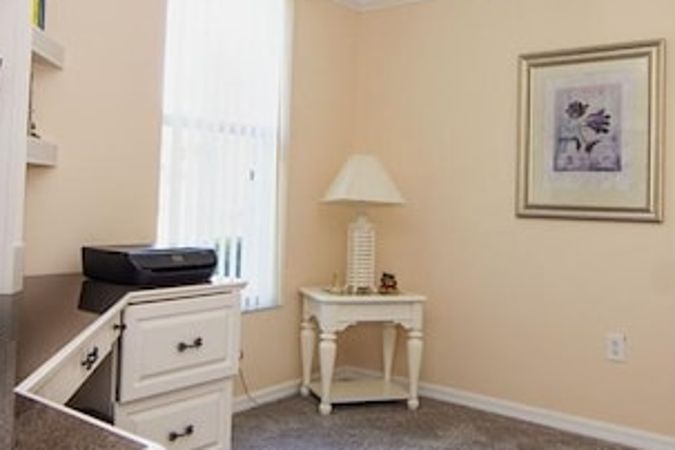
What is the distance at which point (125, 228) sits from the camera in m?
2.85

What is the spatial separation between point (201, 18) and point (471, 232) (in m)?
1.76

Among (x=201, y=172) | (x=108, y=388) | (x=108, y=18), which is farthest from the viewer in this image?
(x=201, y=172)

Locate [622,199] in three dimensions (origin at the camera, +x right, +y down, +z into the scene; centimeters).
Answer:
(130, -13, 321)

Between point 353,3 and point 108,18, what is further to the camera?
point 353,3

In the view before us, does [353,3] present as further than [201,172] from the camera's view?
Yes

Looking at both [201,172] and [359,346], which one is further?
[359,346]

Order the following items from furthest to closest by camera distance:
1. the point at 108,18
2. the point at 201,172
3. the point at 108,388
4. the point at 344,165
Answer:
the point at 344,165
the point at 201,172
the point at 108,18
the point at 108,388

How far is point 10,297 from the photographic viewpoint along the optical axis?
2.09 metres

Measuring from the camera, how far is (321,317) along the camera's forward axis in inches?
136

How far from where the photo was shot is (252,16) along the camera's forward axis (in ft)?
11.1

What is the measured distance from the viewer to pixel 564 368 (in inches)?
134

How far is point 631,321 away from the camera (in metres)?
3.22

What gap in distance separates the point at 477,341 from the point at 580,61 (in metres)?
1.50

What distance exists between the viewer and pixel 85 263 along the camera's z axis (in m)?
2.49

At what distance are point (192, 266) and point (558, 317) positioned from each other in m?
1.87

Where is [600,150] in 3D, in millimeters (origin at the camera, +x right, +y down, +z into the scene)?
(1227, -357, 3258)

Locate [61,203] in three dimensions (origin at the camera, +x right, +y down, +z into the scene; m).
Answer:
(-1.07, -0.09, 2.62)

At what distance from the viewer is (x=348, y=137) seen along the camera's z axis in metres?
4.04

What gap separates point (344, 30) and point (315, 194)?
99cm

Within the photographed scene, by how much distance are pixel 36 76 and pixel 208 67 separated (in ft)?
2.87

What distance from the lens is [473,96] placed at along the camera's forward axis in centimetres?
366

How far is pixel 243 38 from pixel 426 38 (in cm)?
108
